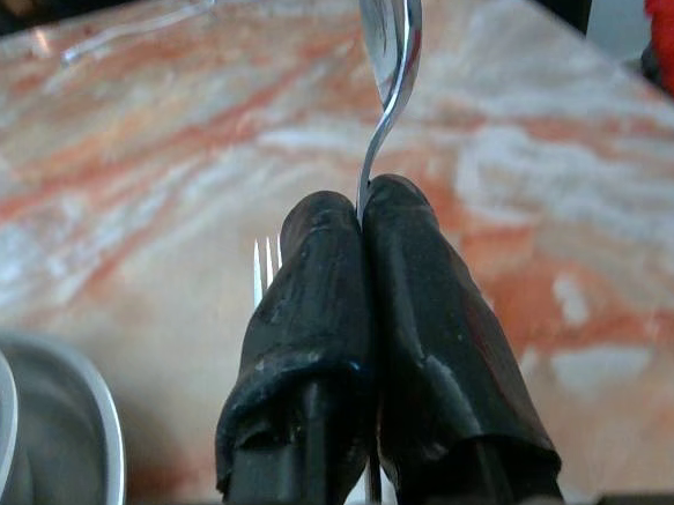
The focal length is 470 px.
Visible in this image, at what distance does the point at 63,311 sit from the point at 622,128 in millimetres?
296

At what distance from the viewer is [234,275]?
214 mm

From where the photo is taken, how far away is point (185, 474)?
5.83 inches

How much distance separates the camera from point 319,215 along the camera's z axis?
0.08 meters

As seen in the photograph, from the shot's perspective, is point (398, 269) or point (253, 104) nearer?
point (398, 269)

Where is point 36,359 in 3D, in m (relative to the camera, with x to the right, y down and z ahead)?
(-0.119, 0.043, 0.182)

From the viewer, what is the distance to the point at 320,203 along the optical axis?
0.285 ft

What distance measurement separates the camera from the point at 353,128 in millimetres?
284

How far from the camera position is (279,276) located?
71 mm

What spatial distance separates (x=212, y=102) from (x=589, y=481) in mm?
343

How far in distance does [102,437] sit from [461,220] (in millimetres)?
166

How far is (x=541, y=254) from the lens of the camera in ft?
0.61

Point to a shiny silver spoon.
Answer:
(387, 53)

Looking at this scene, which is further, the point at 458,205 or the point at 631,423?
the point at 458,205

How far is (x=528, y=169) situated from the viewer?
0.22m

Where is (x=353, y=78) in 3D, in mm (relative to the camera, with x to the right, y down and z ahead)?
(12, -127, 333)

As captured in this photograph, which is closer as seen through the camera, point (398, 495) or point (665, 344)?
point (398, 495)

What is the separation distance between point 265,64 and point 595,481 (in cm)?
37.5
